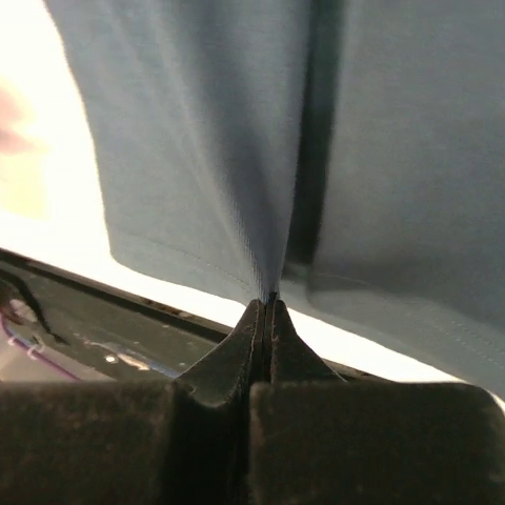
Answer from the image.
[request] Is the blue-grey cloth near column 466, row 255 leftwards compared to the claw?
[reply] No.
